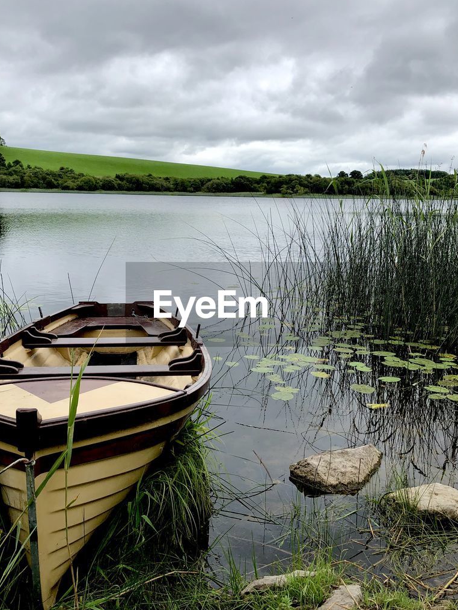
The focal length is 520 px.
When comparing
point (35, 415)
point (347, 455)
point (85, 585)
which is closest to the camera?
point (35, 415)

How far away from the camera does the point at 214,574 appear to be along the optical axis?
2.50 meters

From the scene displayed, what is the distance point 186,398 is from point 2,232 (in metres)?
16.7

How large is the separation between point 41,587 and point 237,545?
3.37 feet

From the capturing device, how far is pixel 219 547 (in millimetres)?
2723

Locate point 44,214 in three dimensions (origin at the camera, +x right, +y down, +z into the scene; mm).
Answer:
(-9867, -4815, 27544)

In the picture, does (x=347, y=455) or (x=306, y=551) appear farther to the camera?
(x=347, y=455)

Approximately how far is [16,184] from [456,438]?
151 feet

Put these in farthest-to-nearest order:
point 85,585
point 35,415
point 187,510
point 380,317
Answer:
point 380,317 > point 187,510 > point 85,585 > point 35,415

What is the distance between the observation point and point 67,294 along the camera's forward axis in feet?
31.6

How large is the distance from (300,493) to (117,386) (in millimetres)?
1340

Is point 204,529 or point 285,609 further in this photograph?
point 204,529

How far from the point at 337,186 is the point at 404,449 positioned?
11.3ft

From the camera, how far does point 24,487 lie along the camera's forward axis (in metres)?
2.09

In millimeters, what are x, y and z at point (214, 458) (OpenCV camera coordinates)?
(-101, 1048, 3559)

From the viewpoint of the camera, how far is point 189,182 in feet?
158

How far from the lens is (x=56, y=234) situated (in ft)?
59.6

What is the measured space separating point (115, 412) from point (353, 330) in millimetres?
4517

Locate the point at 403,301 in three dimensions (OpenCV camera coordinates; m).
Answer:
(1.91, -0.03, 5.80)

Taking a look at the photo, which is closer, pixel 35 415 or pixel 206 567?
pixel 35 415

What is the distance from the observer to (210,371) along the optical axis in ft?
11.0

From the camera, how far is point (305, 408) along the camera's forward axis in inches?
179

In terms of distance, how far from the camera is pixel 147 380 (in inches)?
145
